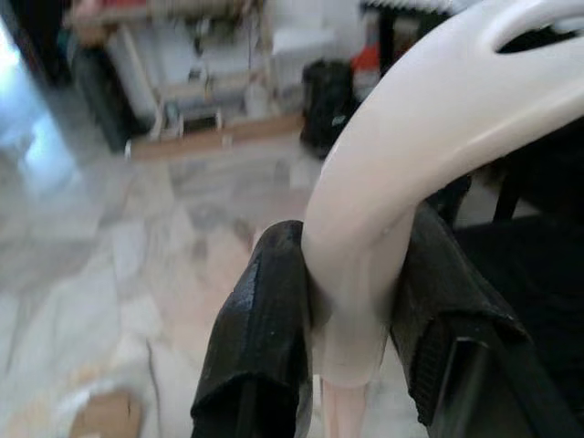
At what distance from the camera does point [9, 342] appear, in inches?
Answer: 40.7 inches
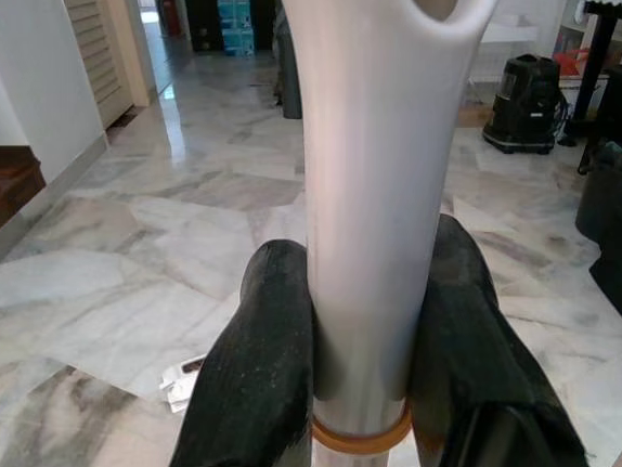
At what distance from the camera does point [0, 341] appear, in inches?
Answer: 43.9 inches
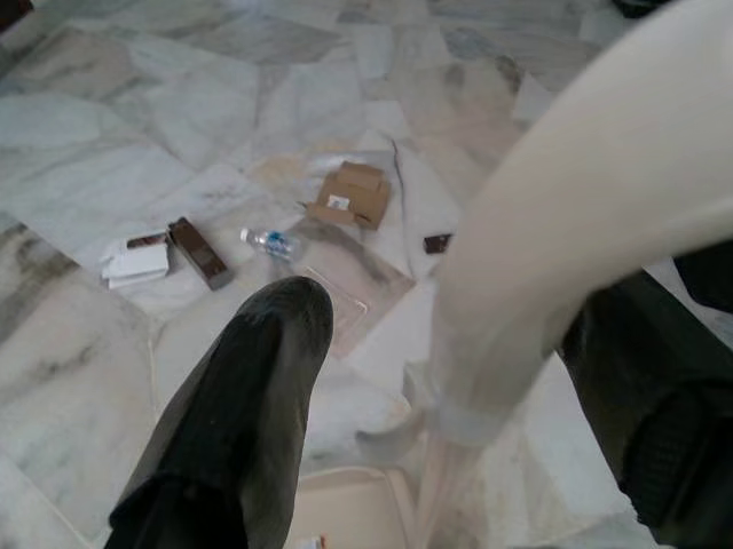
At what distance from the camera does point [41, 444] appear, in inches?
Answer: 29.4 inches
